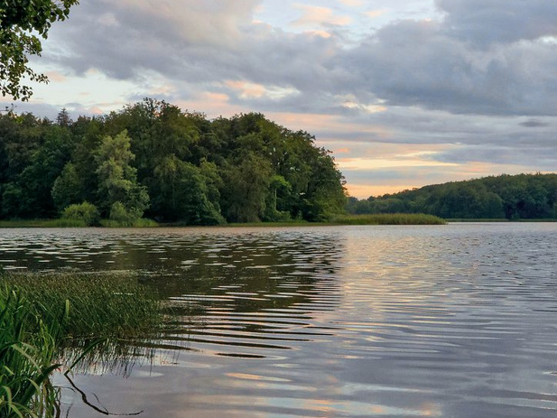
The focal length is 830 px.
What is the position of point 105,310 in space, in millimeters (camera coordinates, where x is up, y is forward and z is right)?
(-2013, 16675, -3366)

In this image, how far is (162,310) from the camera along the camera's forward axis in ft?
64.8

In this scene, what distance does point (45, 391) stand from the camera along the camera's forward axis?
7.38 meters

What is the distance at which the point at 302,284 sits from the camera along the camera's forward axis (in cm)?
2680

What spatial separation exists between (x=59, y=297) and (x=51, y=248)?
32.0 metres

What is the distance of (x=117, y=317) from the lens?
1663cm

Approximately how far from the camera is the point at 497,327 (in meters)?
16.7

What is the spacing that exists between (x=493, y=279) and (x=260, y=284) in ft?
26.9

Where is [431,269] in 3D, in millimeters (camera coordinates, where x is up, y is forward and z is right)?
(-2510, 33763, 6342)

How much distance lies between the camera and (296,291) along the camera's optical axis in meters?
24.7

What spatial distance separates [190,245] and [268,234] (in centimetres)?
2623

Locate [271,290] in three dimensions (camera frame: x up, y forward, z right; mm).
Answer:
(-2457, 24957, -173)

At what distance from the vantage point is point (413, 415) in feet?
31.3

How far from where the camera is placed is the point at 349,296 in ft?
76.2

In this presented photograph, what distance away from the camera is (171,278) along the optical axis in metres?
28.7

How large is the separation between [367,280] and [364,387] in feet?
58.1
